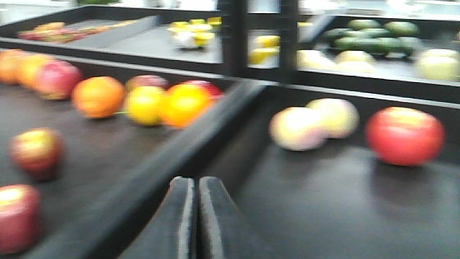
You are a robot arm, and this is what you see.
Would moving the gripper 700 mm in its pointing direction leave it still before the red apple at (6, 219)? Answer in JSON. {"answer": false}
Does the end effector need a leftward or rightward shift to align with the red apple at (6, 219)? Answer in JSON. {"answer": "left"}
